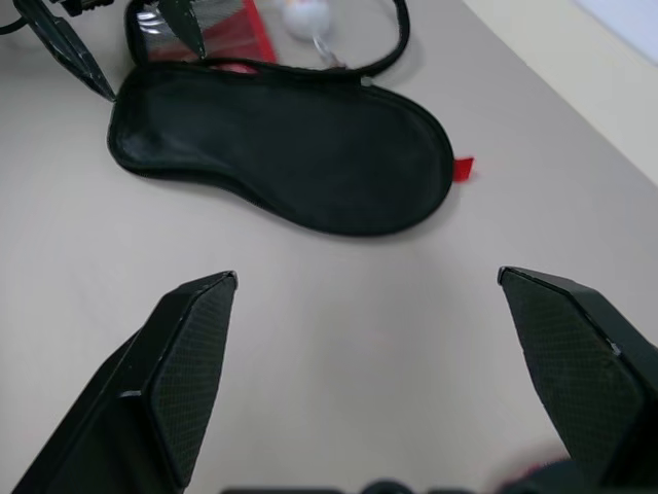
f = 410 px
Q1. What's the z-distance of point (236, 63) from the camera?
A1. 35.8 cm.

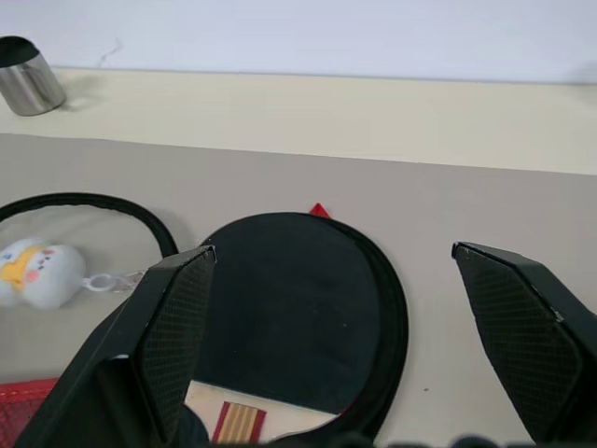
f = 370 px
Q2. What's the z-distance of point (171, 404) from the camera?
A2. 7.2 cm.

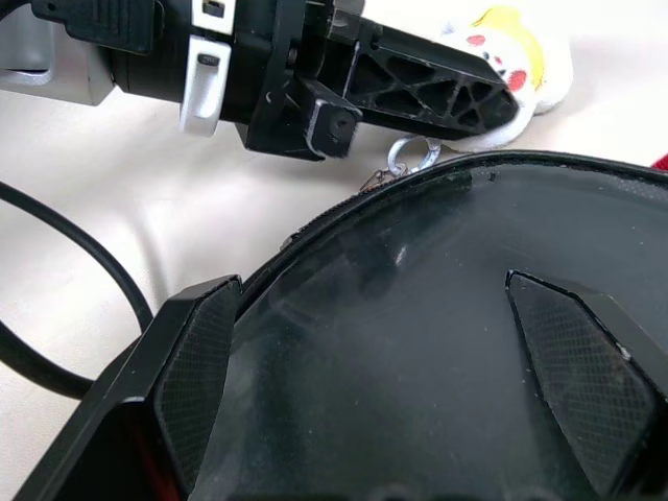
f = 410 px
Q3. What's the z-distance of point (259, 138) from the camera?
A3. 13.0 cm.

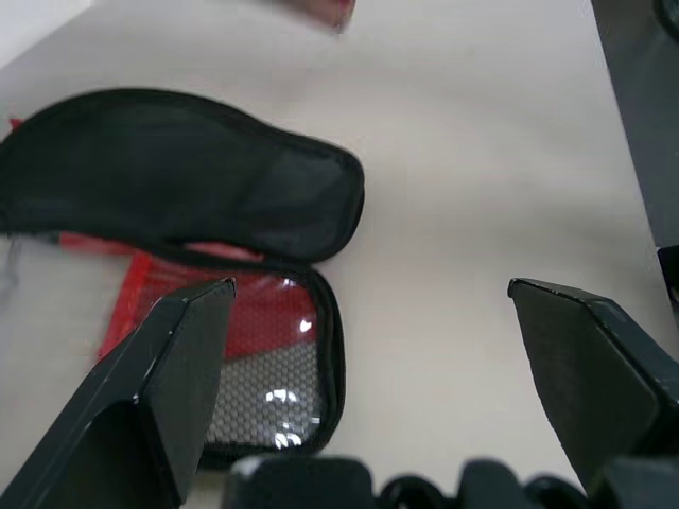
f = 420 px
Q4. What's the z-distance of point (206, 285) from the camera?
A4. 9.3 cm.

